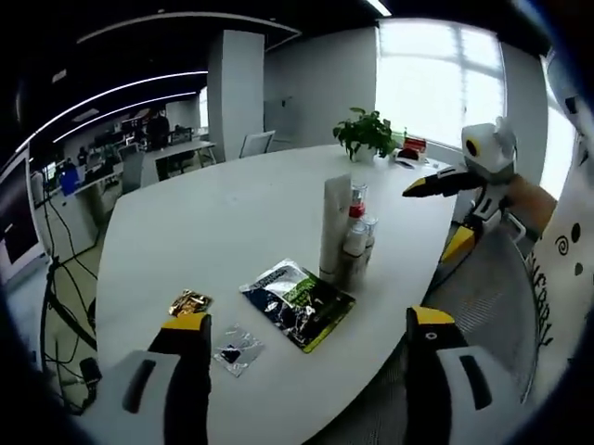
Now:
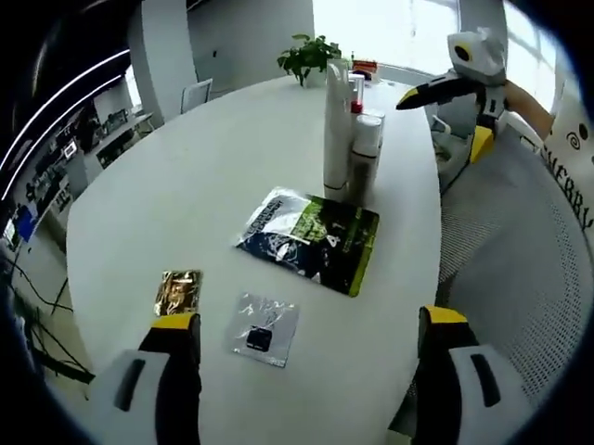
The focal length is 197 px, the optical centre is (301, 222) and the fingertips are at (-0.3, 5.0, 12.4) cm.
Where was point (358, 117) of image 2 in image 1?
[353, 222]
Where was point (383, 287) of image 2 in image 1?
[333, 354]
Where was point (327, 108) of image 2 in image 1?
[324, 215]
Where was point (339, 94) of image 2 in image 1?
[334, 206]
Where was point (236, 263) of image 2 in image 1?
[237, 303]
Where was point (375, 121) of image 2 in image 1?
[362, 229]
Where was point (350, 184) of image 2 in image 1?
[338, 272]
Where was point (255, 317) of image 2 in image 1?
[235, 339]
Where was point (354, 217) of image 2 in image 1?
[334, 297]
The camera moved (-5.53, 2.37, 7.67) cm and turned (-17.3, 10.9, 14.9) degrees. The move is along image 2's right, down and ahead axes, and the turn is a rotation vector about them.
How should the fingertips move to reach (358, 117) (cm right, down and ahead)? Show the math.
Same point in image 1: (353, 222)
Lens distortion: too large to triangulate
Estimated depth ≈ 18.7 cm
Right of the camera ≈ 6.2 cm
Down from the camera ≈ -11.5 cm
From the fingertips = (right, down, depth) - fingertips = (6.2, -11.5, 18.7) - (-0.3, 5.0, 12.4) = (6.5, -16.5, 6.3) cm
Between the fingers? no
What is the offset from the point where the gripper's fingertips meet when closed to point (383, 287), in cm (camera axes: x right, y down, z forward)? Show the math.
Same point in image 1: (333, 354)
Lens distortion: noticeable, but triangulation still works here
With the camera's turn undone = (333, 354) rotated by (17.3, -10.9, -14.9) degrees = (315, 273)
Disparity in x = 315 - 383 = -68 px
Pixels from centre = 315 - 301 = 14 px
Depth = (focal length × move right - pixels from centre × move ahead) / disparity = (197 × (-5.53) - 14 × 7.67) / (-68) = (-1089.41 - 107.38) / (-68) = -1196.79 / (-68) = 17.6 cm
Right of the camera ≈ 8.2 cm
Down from the camera ≈ 6.5 cm
From the fingertips = (right, down, depth) - fingertips = (8.2, 6.5, 17.6) - (-0.3, 5.0, 12.4) = (8.5, 1.5, 5.2) cm
Between the fingers? no
